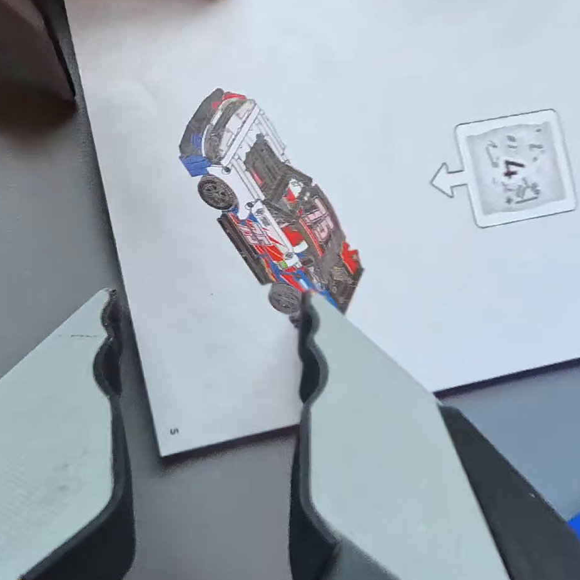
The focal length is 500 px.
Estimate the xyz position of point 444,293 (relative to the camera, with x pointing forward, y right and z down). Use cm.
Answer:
(18.0, 4.9, 0.3)

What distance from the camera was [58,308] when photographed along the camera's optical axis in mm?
147

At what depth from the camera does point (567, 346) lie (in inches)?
7.49

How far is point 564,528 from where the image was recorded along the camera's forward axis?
0.244 feet

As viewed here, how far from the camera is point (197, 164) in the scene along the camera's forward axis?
0.162 meters

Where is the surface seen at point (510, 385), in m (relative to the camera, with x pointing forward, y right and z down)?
(0.185, 0.073, 0.034)

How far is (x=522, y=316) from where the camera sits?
0.613 ft

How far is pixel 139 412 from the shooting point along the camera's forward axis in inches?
5.88

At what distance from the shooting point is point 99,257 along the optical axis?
5.99 inches

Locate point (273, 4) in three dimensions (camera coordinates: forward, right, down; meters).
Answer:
(0.176, -0.008, -0.091)

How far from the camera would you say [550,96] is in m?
0.200

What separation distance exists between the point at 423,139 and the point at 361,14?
1.81 inches

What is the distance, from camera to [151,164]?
0.158m
